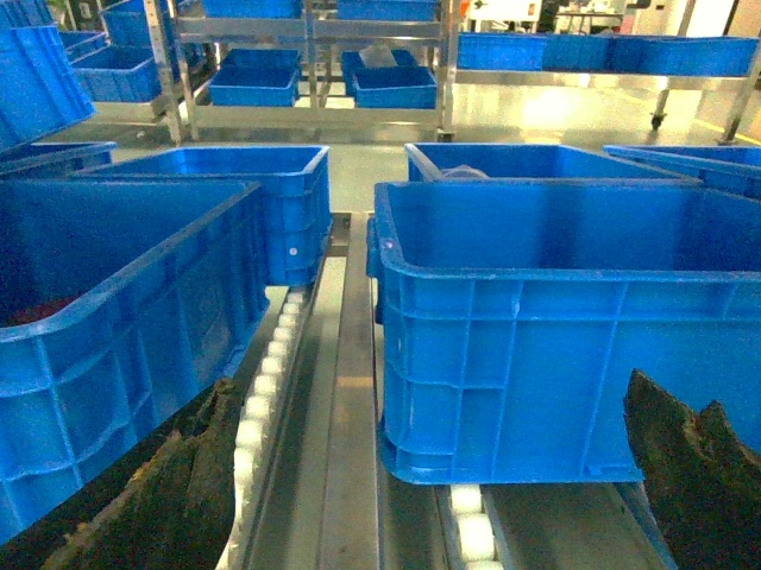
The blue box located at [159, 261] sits 0.279 m from the gripper's fingertips.
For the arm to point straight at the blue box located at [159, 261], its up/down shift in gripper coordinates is 0.075 m down.
